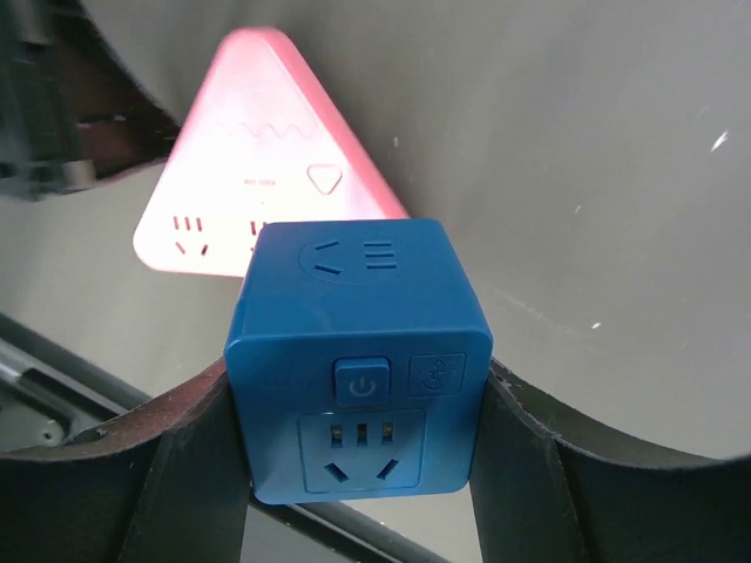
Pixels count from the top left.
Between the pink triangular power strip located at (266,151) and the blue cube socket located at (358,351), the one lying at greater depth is the pink triangular power strip.
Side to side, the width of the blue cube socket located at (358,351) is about 5.8 cm.
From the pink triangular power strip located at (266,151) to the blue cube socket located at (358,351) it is 13.9 cm.
